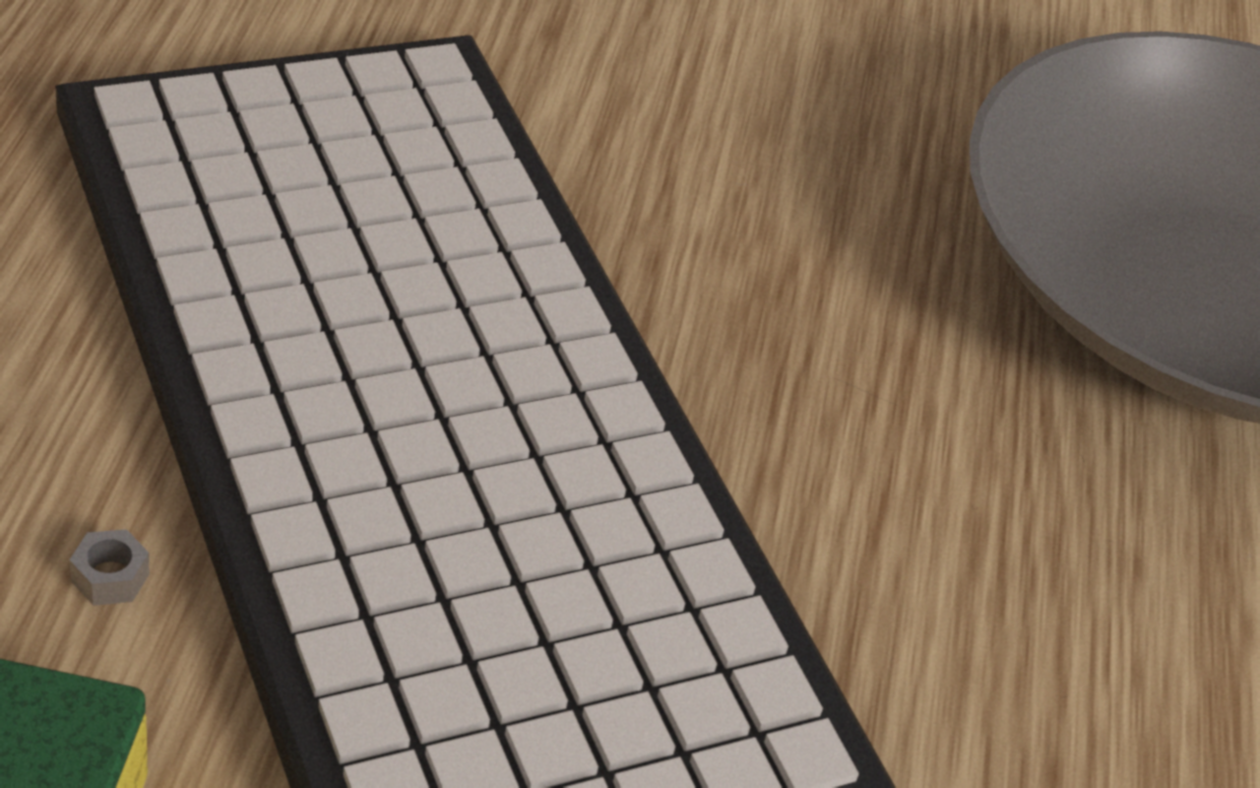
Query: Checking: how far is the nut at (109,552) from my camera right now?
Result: about 51.3 cm
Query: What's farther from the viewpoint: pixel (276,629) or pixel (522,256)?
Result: pixel (522,256)
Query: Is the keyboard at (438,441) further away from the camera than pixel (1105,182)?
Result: no
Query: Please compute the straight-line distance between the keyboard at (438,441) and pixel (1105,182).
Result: about 25.3 cm
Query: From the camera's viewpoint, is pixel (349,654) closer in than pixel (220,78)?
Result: yes
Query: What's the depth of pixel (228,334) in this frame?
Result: about 55.3 cm
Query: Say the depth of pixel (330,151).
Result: about 61.1 cm
